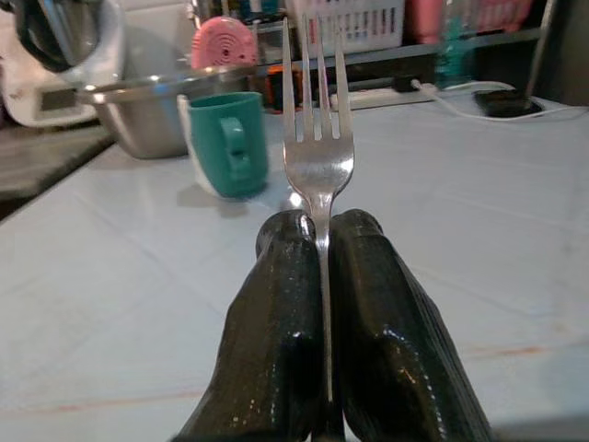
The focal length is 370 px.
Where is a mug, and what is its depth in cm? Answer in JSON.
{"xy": [222, 124], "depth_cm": 33.4}
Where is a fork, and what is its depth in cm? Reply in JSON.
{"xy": [317, 165], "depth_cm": 11.9}
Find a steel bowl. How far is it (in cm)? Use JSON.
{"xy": [138, 131], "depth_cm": 53.8}
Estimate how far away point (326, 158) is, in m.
0.120
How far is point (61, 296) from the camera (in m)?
0.273
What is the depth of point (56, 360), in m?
0.217
